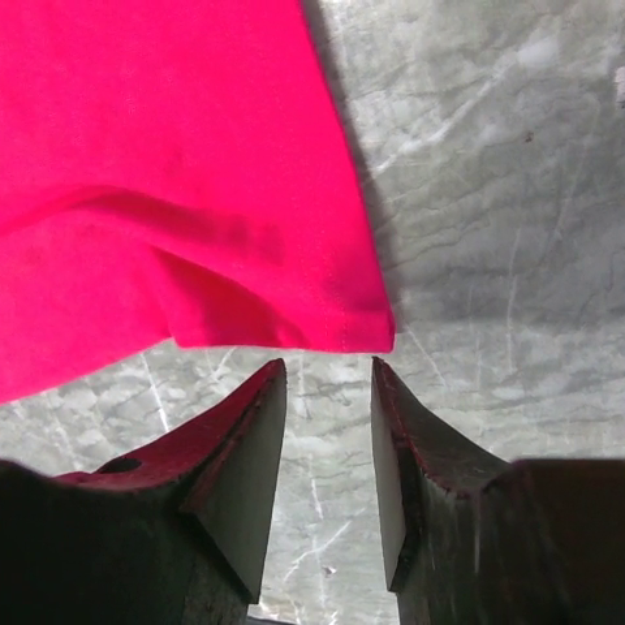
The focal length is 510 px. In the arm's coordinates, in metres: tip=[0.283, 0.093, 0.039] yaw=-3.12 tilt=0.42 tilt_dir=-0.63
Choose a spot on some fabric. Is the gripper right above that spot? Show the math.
Fabric: at (136, 175)
Where the gripper would land: (353, 327)
Offset right in the picture ≈ -0.075 m
Offset up in the picture ≈ 0.042 m
Picture right, in the arm's axes = (cos(yaw), sin(yaw)) = (cos(-3.12), sin(-3.12)) = (-1.000, -0.022)
Picture up, in the arm's axes = (-sin(yaw), cos(yaw)) = (0.022, -1.000)
Move = offset right · picture right + offset up · picture up = -0.075 · (-1.000, -0.022) + 0.042 · (0.022, -1.000) = (0.076, -0.040) m
New position = tip + move = (0.283, 0.093) + (0.076, -0.040) = (0.359, 0.053) m
Length of the move = √(0.076² + (-0.040)²) = 0.086 m
Lined up (within 0.02 m)? 0.086 ≥ 0.02, so no
